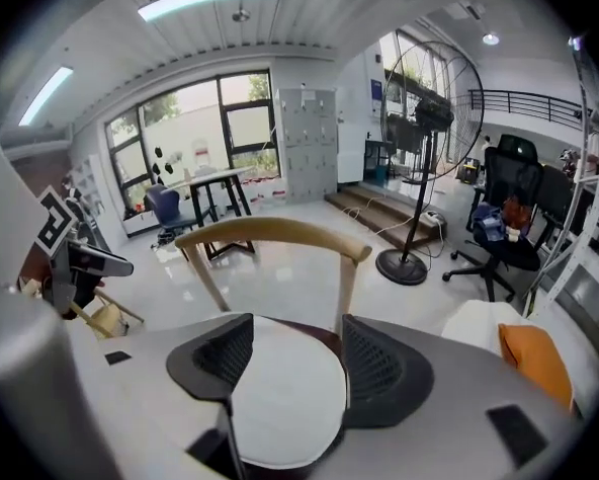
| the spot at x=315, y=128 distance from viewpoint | 215 cm |
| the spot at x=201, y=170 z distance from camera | 214 cm |
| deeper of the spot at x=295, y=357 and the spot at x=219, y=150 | the spot at x=219, y=150 |
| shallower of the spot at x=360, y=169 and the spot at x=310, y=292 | the spot at x=310, y=292 |
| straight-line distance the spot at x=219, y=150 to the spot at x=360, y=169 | 277 cm |
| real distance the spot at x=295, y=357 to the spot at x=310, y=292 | 73 cm |
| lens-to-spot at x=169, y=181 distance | 250 cm |
